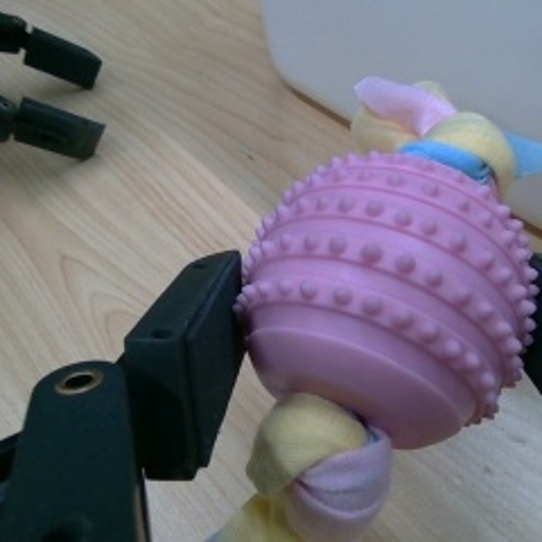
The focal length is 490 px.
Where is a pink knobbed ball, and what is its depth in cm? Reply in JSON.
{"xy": [385, 301], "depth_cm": 7.7}
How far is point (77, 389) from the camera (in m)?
0.067
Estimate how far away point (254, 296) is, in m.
0.088
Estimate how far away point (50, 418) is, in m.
0.061
